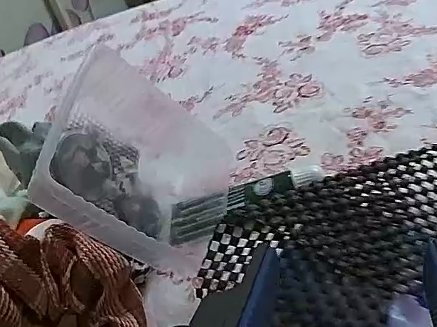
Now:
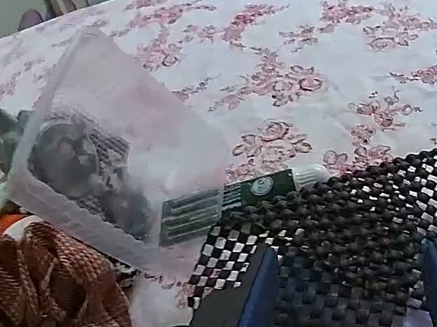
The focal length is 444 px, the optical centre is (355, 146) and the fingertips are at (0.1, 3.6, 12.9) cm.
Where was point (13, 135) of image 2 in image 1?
[29, 146]
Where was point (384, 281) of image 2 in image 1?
[373, 268]
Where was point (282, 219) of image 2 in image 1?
[281, 215]
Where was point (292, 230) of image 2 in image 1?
[290, 225]
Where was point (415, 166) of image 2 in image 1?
[404, 164]
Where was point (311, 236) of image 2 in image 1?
[307, 230]
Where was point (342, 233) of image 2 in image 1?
[336, 227]
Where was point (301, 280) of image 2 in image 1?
[299, 270]
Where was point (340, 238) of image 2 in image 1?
[334, 231]
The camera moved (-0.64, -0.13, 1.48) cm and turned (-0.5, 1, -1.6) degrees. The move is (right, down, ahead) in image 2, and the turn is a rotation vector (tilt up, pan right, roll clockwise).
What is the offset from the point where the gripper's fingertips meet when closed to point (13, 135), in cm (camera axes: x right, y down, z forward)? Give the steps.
Same point in image 1: (29, 146)
Lens distortion: too large to triangulate
Depth by eye ≈ 19.2 cm
Right of the camera ≈ -19.0 cm
Down from the camera ≈ -0.6 cm
From the fingertips = (right, down, depth) - fingertips = (-19.0, -0.6, 19.2) - (0.1, 3.6, 12.9) = (-19.1, -4.2, 6.3) cm
Between the fingers? no
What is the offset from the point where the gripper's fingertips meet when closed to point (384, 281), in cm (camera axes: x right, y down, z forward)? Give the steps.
Same point in image 1: (373, 268)
Lens distortion: small
With the camera's turn undone = (373, 268) rotated by (0.5, -1, 1.6) degrees = (362, 264)
Shift in x = 362 - 384 = -22 px
Pixels from centre = 362 - 355 = 7 px
Depth = (focal length × move right - pixels from centre × move ahead) / shift = (444 × (-0.64) - 7 × 1.48) / (-22) = (-284.16 - 10.36) / (-22) = -294.52 / (-22) = 13.4 cm
Right of the camera = (x - centre x) × depth / focal length = (384 - 355) × 13.4 / 444 = 0.9 cm
Down from the camera = (y - centre y) × depth / focal length = (281 - 146) × 13.4 / 444 = 4.1 cm
From the fingertips = (right, down, depth) - fingertips = (0.9, 4.1, 13.4) - (0.1, 3.6, 12.9) = (0.8, 0.5, 0.5) cm
Between the fingers? yes
